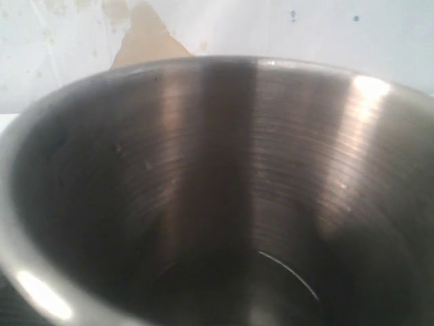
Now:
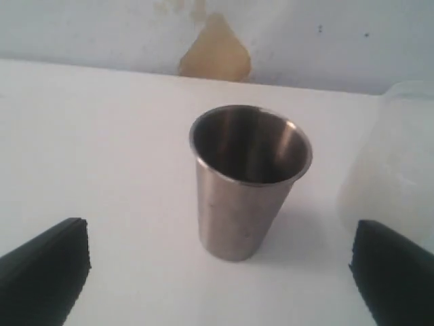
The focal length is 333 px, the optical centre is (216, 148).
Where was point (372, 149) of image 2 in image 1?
out of view
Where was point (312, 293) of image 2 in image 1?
out of view
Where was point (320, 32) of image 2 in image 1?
[294, 21]
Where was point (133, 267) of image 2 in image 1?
out of view
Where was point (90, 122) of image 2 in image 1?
out of view
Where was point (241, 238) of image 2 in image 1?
out of view
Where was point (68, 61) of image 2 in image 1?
out of view
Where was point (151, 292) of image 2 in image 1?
out of view
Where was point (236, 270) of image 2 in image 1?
out of view
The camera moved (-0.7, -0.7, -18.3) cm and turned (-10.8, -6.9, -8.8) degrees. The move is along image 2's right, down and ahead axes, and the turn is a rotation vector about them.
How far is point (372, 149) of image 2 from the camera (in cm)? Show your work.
Same point in image 1: out of view, so can't triangulate
Estimated depth ≈ 29.4 cm
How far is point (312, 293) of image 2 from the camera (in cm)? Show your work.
Same point in image 1: out of view, so can't triangulate
Estimated depth ≈ 28.5 cm
